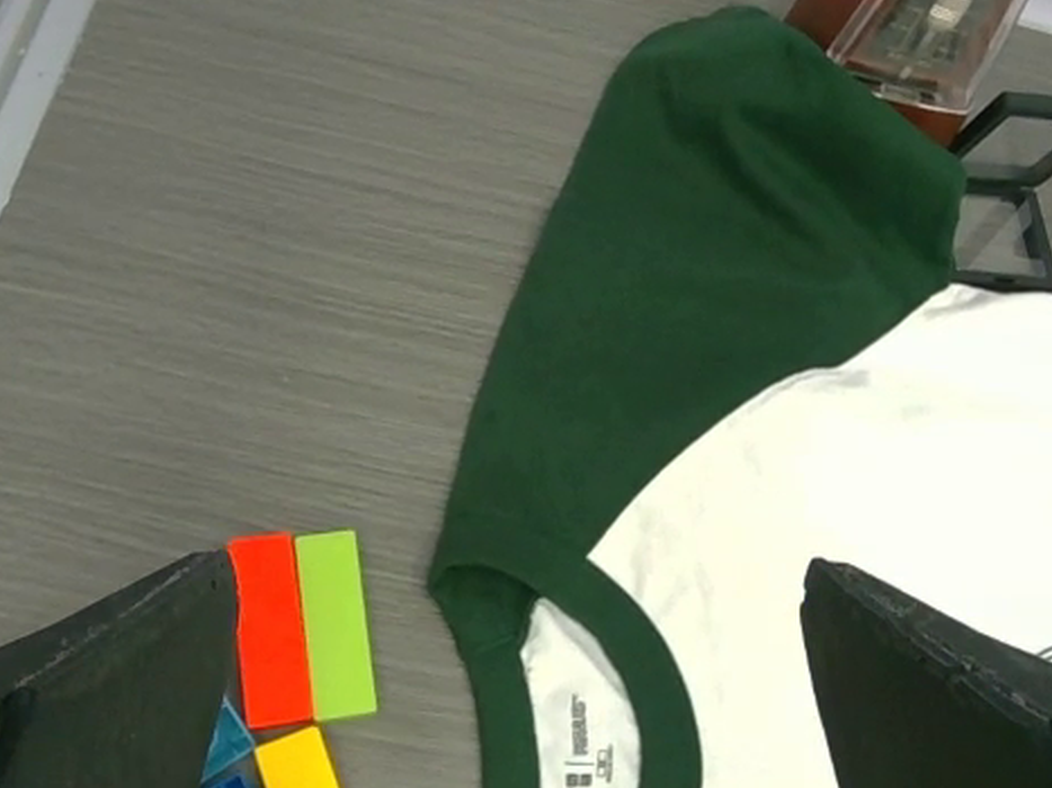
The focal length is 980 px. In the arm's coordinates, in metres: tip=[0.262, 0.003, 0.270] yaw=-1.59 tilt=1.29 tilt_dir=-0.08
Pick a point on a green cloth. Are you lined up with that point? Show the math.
Green cloth: pixel (742, 251)
Where the gripper would land, going straight down: (405, 763)
Offset right in the image ≈ 0.158 m
Offset up in the image ≈ 0.251 m
Image right, in the arm's axes = (cos(yaw), sin(yaw)) = (cos(-1.59), sin(-1.59)) = (-0.019, -1.000)
Image up, in the arm's axes = (-sin(yaw), cos(yaw)) = (1.000, -0.019)
Move = offset right × image right + offset up × image up = 0.158 × (-0.019, -1.000) + 0.251 × (1.000, -0.019) = (0.248, -0.163) m
Goal = tip + move = (0.262, 0.003) + (0.248, -0.163) = (0.510, -0.160) m
Distance to move = √(0.248² + (-0.163)²) = 0.297 m
Lined up (within 0.02 m)? 0.297 ≥ 0.02, so no
